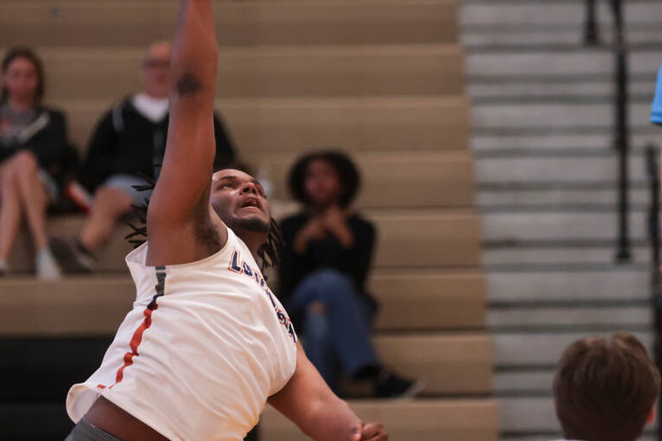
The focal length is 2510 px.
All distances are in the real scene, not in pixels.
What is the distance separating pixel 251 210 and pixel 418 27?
11.0m

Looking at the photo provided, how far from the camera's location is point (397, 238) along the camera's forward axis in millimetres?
14809

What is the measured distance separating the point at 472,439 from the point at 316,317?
102 cm

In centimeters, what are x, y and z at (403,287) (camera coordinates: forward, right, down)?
(1421, 41, 38)

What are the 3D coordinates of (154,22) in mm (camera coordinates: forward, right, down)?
(17522, -1232, -1384)

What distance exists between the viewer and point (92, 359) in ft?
44.0

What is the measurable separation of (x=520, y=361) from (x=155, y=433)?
819 cm

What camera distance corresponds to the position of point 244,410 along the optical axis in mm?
6061

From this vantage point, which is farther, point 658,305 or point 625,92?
point 625,92

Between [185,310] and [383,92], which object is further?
[383,92]

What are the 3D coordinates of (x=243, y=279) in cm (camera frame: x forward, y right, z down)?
(610, -21, 14)

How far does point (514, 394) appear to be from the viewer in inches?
541

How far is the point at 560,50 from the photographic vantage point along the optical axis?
1719 centimetres

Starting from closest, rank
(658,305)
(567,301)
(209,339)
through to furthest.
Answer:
1. (209,339)
2. (658,305)
3. (567,301)

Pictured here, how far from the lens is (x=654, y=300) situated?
11940mm

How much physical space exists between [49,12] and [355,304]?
5534mm

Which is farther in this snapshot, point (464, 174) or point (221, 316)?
point (464, 174)

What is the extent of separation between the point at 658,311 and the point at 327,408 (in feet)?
18.9

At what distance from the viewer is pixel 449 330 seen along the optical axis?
14.3 m

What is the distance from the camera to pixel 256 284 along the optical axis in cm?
619

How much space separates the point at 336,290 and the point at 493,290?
1.94m

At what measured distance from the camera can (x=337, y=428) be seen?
6.38 m

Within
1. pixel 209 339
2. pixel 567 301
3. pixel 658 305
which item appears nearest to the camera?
pixel 209 339
